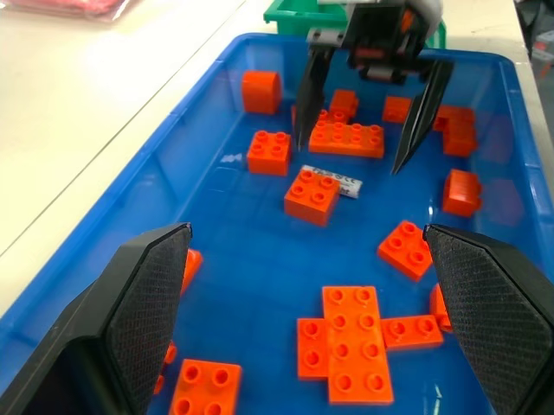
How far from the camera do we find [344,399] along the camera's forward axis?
0.525 ft

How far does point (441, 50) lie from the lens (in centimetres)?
27.7

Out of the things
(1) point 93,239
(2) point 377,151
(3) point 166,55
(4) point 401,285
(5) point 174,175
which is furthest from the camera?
(3) point 166,55

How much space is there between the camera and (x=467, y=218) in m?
0.233

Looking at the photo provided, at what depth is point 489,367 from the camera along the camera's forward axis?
0.233 feet

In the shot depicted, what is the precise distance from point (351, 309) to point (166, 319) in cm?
13.1

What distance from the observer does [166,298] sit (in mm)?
80

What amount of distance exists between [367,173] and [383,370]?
14.9 centimetres

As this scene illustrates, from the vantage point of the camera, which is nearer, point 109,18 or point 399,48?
point 399,48

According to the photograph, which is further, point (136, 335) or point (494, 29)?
point (494, 29)

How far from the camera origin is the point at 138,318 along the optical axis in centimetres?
6.6

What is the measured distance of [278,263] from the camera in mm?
221

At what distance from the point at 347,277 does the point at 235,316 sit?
0.235 ft

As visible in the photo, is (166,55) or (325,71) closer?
(325,71)

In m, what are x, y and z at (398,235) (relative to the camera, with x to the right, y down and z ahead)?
(0.079, 0.017, 0.220)

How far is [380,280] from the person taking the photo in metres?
0.208

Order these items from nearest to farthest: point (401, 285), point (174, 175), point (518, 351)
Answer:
point (518, 351)
point (401, 285)
point (174, 175)

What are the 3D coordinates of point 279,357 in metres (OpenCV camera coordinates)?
(0.002, 0.080, 0.184)

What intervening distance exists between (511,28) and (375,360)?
493 mm

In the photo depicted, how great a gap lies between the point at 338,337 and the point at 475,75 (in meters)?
0.244

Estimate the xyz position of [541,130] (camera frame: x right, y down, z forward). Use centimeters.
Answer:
(23.5, -7.0, 29.7)

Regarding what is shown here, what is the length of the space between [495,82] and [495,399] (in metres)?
0.269

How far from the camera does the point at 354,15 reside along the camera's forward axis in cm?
20.9
